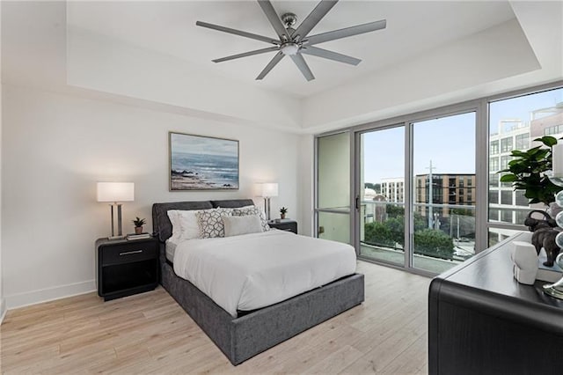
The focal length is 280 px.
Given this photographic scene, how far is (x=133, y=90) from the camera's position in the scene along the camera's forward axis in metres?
3.34

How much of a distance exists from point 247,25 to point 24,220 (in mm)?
3239

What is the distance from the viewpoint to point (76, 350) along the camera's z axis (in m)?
2.23

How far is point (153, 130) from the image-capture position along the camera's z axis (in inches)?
154

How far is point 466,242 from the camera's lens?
366 centimetres

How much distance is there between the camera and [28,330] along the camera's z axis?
8.30 feet

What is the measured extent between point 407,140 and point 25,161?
4904 mm

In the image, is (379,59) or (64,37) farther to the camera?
(379,59)

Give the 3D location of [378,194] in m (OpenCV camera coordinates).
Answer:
(1.65, 0.13, 4.68)

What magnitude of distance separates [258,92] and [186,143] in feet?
4.65

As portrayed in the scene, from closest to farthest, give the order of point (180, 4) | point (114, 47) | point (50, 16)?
point (50, 16)
point (180, 4)
point (114, 47)

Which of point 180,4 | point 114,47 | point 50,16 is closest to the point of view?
point 50,16

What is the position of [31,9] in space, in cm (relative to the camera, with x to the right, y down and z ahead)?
(-165, -117, 181)

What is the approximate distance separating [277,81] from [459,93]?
246cm

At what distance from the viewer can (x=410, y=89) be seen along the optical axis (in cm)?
354

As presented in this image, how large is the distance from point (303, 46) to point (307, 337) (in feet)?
8.43

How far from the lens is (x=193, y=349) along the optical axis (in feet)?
7.30

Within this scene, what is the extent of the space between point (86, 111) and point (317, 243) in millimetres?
3234

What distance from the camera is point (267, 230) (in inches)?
157

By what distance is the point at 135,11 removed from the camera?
2.61 metres

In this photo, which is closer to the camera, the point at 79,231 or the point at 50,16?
the point at 50,16

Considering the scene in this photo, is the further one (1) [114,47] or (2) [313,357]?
(1) [114,47]

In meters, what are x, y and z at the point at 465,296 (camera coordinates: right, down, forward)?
(0.60, 0.36, 0.90)
